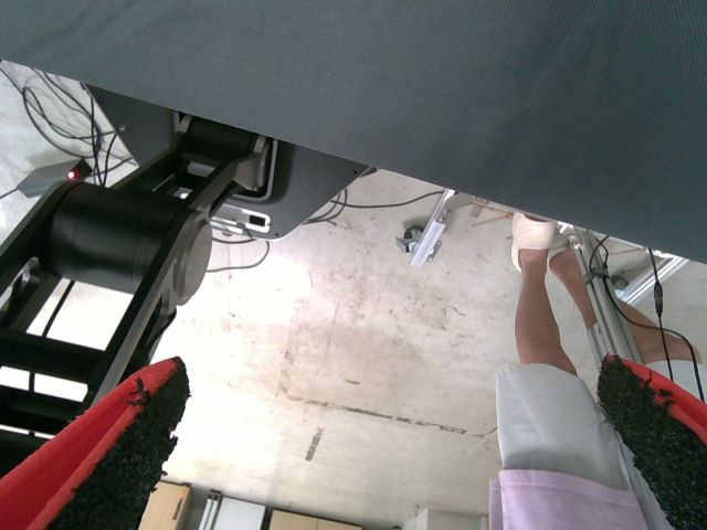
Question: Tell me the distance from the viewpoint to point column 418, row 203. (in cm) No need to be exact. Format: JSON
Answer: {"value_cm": 126}

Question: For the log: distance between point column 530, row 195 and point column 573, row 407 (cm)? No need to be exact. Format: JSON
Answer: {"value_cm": 72}

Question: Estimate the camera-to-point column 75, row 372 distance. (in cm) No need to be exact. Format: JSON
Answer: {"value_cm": 40}

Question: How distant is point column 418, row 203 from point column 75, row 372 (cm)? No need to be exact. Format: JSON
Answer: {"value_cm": 101}

